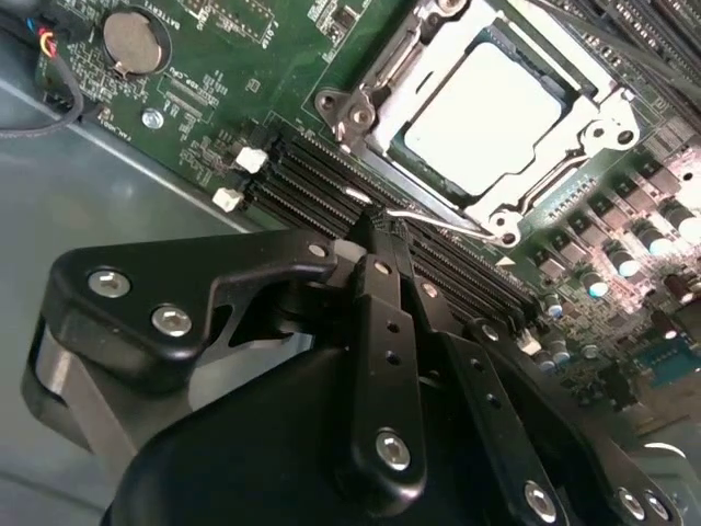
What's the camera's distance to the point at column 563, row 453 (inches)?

3.5 in.

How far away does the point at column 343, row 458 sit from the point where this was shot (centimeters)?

6.1 cm.

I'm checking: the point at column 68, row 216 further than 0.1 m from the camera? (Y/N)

Y.

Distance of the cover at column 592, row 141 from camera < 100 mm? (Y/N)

N.

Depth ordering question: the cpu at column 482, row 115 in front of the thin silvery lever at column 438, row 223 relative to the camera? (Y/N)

Y.

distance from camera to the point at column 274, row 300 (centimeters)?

10.8 cm.

